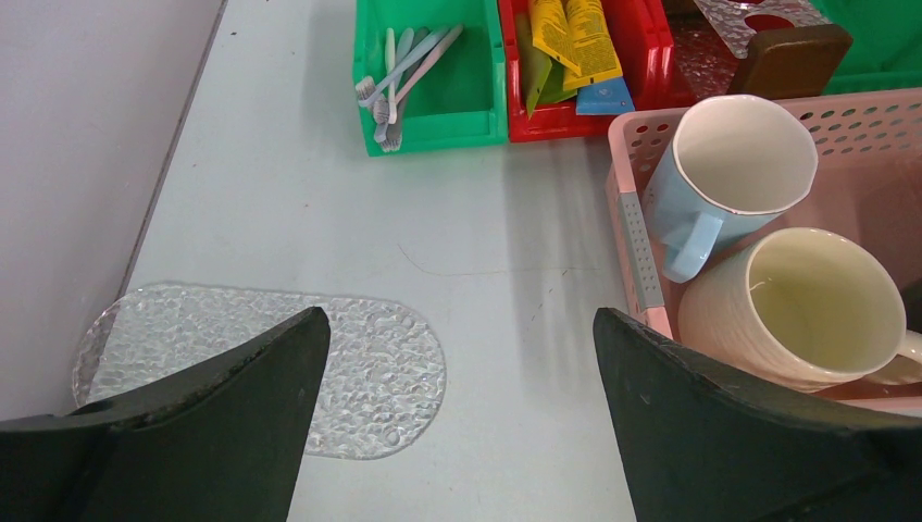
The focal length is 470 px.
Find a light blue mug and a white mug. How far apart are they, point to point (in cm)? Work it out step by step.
Light blue mug: at (734, 173), depth ≈ 31.4 cm
White mug: at (792, 312), depth ≈ 34.2 cm
Difference in the image plane ≈ 11.4 cm
Depth difference = 34.2 − 31.4 = 2.8 cm
Total distance = √(difference in the image plane² + depth difference²) = √(11.4² + 2.8²) = 11.7 cm
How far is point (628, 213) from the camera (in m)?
0.300
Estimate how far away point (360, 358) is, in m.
0.357
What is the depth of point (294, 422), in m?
0.120
